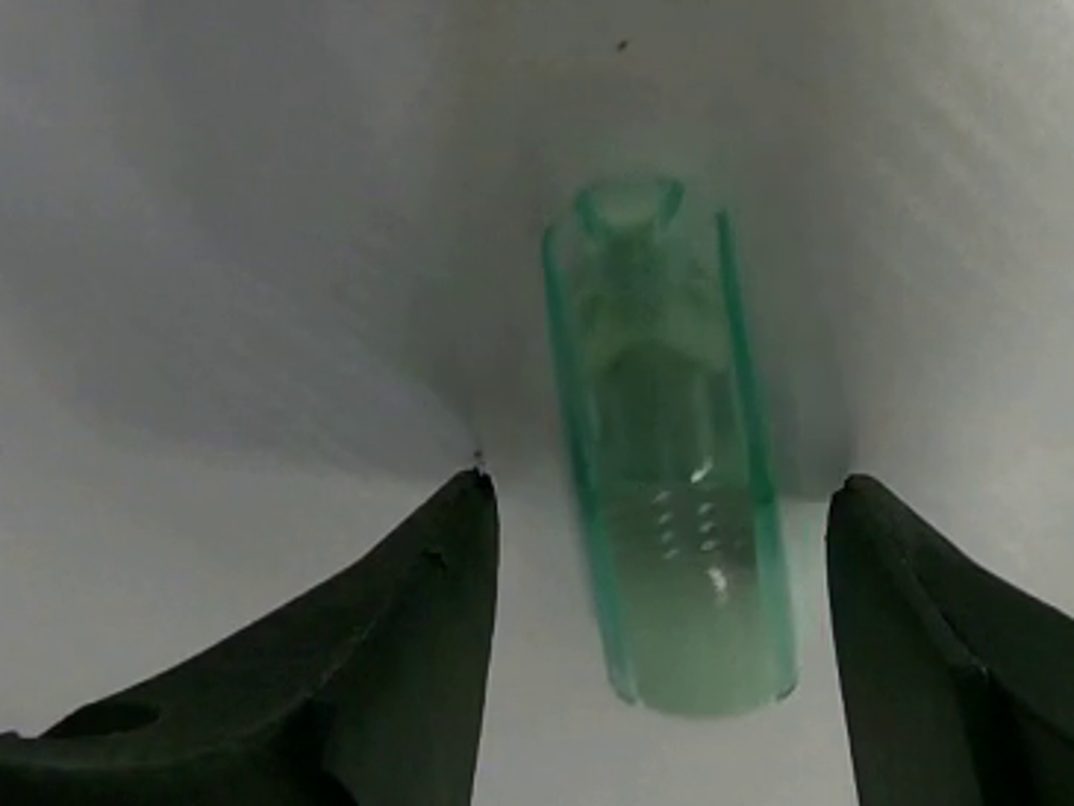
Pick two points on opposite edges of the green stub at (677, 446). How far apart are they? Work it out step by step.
Physical size ~ 2.4 cm
Endpoints: (575, 464), (763, 432)
Size in pixels = sqrt((763 - 575)**2 + (464 - 432)**2) = 191 px
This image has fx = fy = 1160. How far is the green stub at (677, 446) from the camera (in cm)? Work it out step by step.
Depth = focal length * physical size / size in pixels = 1160 * 2.4 / 191 = 14.6 cm
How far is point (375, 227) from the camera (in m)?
0.131
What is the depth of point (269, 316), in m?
0.139
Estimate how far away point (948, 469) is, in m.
0.150
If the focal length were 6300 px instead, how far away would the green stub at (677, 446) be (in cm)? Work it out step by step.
Depth = focal length * physical size / size in pixels = 6300 * 2.4 / 191 = 79.2 cm
